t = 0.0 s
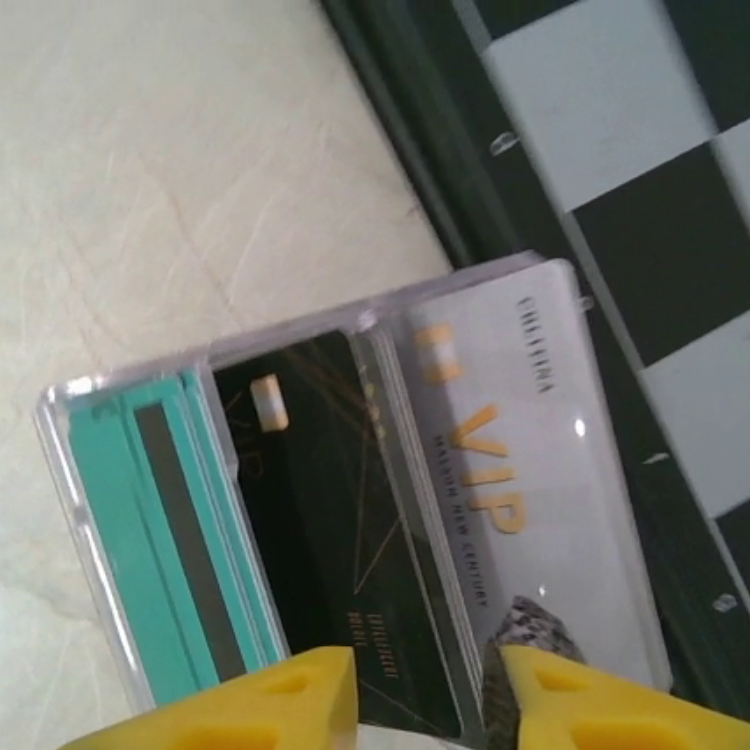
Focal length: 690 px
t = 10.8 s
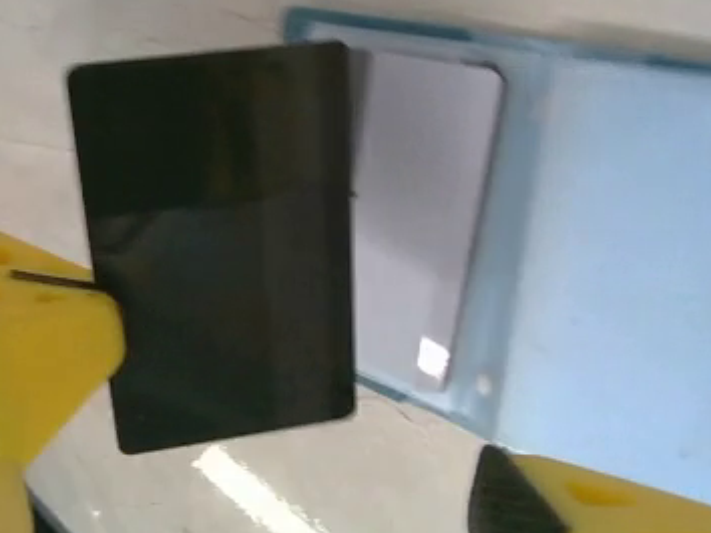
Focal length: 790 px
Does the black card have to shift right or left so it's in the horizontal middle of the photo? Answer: right
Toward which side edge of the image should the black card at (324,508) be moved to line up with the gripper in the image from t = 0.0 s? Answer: right
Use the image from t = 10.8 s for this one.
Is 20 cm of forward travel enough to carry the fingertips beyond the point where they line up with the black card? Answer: yes
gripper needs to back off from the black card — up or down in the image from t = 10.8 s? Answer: down
